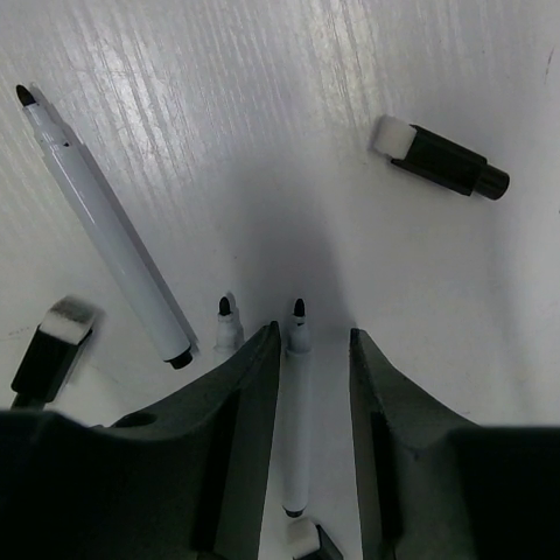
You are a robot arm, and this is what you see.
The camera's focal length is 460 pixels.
Q: What's the depth of the white pen near [63, 160] in this frame?
A: 11.9 cm
Q: How big is the white pen near [63, 160] along its longest side?
A: 8.7 cm
